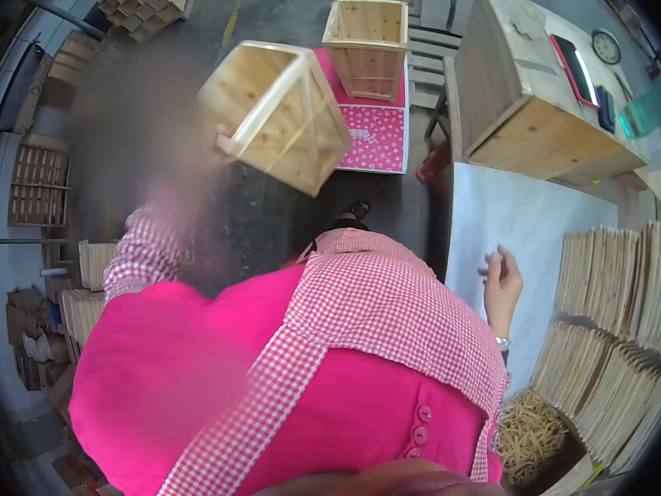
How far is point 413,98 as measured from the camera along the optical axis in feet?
4.084

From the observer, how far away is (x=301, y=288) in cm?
18.9

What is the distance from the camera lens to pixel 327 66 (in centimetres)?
82.3

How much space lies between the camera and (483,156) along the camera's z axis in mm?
550

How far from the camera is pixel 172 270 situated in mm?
310

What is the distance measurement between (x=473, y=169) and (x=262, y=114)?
1.839ft

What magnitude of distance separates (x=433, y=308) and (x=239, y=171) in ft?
4.920

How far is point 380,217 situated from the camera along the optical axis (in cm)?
131.2

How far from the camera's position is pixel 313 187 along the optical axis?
700 millimetres

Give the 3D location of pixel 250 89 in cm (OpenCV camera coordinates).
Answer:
(-19.4, -38.9, 51.4)

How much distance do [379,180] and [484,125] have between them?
876mm

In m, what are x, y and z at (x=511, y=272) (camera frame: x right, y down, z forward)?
(0.299, 0.043, 0.341)

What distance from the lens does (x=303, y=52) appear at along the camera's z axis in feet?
1.166

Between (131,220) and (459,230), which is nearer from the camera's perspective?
(131,220)

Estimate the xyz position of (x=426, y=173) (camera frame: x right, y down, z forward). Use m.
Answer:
(0.485, -0.368, 1.171)

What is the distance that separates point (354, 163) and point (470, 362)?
869 millimetres

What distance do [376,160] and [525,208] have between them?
0.572 metres

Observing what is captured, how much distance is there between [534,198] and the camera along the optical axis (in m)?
0.569

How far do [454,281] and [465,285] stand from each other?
3.6 cm
